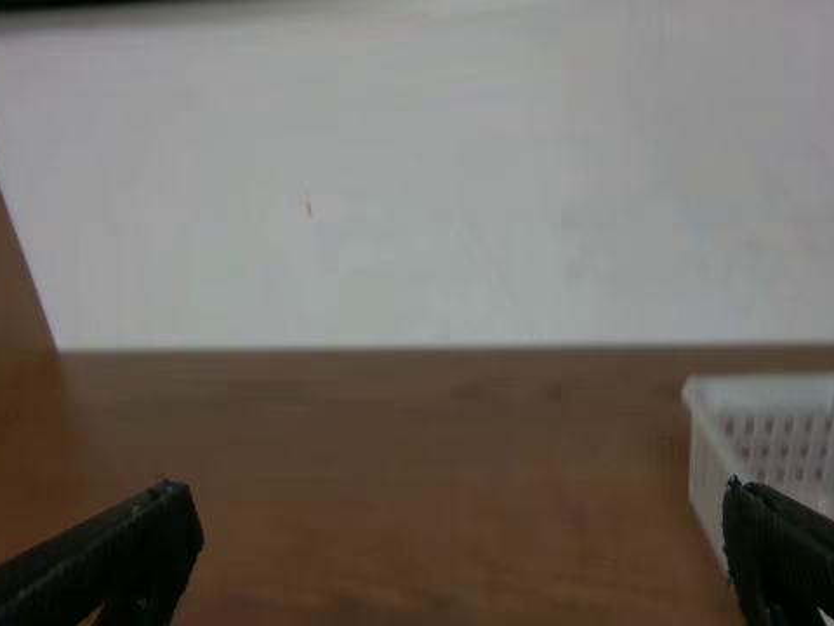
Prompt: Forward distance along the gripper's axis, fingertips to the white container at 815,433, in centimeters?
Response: 24.9 cm

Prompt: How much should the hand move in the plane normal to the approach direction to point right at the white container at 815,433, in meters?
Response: 0.256 m to the right, then 0.178 m down

